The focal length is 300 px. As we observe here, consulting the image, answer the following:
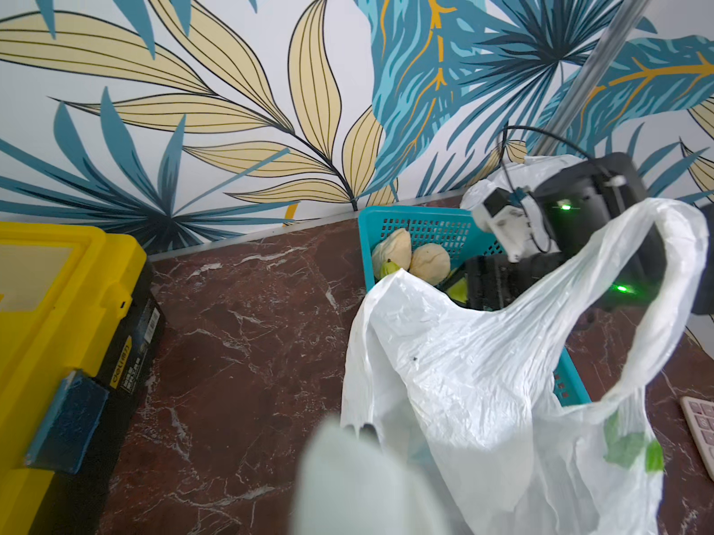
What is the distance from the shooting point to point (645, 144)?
0.623 metres

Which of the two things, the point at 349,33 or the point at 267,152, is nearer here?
the point at 349,33

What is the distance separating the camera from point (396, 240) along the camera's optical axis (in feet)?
1.653

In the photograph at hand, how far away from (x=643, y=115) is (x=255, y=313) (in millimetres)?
848

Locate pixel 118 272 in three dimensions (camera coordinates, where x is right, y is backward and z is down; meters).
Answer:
(-0.248, -0.312, 0.005)

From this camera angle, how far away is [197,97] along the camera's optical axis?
0.397 metres

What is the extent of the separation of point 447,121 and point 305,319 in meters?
0.471

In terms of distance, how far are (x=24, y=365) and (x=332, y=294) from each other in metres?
0.361

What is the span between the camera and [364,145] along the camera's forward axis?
0.570 meters

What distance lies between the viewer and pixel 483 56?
1.797 feet

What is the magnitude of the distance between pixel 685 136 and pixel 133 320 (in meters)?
0.958

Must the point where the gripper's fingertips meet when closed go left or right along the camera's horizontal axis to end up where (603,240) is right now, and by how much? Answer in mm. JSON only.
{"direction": "right", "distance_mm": 143}

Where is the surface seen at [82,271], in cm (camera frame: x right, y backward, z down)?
(-25.9, -28.3, 0.4)

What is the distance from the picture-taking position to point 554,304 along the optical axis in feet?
0.607

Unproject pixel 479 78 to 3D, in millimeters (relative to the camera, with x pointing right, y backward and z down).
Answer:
(236, -576, -341)

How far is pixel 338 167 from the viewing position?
0.578 m

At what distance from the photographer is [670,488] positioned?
0.421m

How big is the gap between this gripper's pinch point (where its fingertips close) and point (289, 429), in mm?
343

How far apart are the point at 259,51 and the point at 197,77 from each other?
8.6cm

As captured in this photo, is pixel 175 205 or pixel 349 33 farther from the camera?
pixel 175 205

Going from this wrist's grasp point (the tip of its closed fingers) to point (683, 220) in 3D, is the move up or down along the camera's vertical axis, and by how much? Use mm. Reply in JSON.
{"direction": "up", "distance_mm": 75}

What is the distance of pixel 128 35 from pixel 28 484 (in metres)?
0.400

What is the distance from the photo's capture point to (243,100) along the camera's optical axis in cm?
42.5

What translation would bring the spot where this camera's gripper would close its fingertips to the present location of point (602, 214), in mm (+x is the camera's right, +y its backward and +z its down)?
(200, -148, -91)

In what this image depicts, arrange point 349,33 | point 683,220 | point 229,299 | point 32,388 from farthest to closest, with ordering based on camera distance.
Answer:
point 229,299, point 349,33, point 32,388, point 683,220

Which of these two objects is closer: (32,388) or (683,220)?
(683,220)

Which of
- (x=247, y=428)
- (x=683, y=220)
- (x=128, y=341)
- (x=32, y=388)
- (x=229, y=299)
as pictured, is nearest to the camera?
(x=683, y=220)
